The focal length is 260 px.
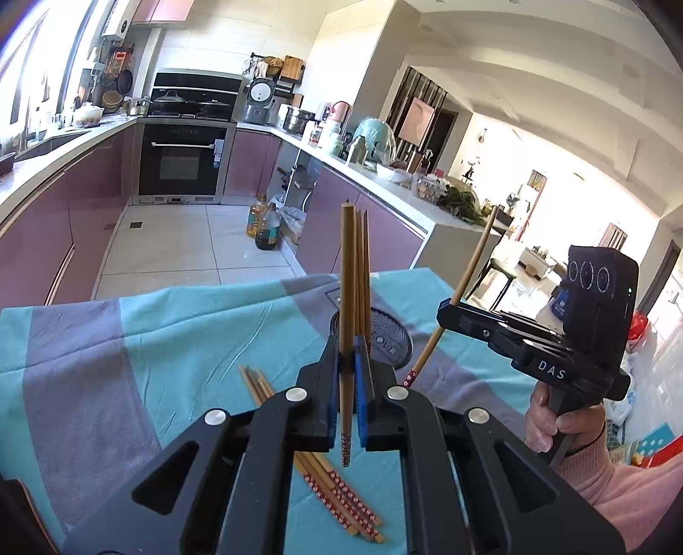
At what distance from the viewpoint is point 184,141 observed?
1.618m

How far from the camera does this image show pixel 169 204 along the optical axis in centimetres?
185.8

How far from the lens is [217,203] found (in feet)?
6.948

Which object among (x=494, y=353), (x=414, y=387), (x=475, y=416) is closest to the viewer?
(x=475, y=416)

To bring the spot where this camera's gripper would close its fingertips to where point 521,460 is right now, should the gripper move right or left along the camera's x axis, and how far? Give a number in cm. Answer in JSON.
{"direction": "right", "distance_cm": 4.3}

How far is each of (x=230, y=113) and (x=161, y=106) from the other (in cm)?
64.7

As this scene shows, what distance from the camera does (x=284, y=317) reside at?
1.095ft

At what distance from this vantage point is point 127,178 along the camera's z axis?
1.452 metres

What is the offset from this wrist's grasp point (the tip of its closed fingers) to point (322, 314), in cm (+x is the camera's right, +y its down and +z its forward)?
(-2.9, 2.0, 23.4)

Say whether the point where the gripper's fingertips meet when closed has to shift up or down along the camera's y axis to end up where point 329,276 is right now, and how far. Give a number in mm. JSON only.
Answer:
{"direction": "up", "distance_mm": 34}

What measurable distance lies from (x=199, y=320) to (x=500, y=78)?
3.081 m

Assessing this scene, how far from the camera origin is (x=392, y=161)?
1648mm

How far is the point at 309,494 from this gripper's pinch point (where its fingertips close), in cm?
15.5

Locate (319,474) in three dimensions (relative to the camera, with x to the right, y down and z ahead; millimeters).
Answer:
(-20, 174, 181)

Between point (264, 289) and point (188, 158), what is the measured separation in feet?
6.704

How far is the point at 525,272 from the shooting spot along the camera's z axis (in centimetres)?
374.9

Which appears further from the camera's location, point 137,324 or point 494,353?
point 494,353

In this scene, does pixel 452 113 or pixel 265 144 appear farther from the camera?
pixel 452 113

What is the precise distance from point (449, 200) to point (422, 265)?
36.7 centimetres

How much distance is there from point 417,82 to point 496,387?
3.909 metres

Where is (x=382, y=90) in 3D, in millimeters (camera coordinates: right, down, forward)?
(280, -1320, 1522)

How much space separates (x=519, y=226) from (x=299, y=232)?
480.3 centimetres

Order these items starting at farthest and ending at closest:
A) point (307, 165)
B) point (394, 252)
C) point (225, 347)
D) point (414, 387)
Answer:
point (307, 165) → point (394, 252) → point (414, 387) → point (225, 347)

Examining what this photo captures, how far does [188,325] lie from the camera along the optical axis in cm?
26.0

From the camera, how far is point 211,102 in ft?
5.559

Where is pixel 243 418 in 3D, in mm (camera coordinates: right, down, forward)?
(-29, 42, 65)

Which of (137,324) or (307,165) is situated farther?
(307,165)
